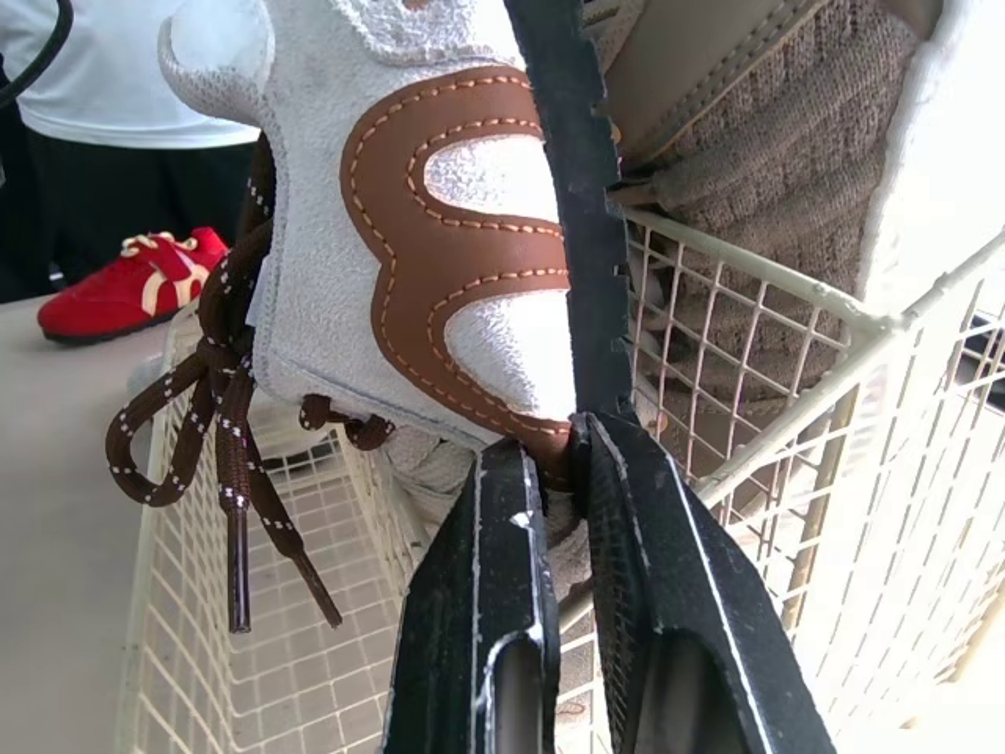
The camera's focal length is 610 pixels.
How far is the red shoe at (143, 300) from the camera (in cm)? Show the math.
Real size: about 6.1 cm
Opposite edges: (113, 262), (160, 321)
Size in pixels = sqrt((160 - 113)^2 + (321 - 262)^2) = 75 px
Depth = focal length * real size / size in pixels = 610 * 6.1 / 75 = 49.6 cm
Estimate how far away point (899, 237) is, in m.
0.116
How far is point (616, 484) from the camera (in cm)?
7.6
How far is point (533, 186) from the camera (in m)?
0.091
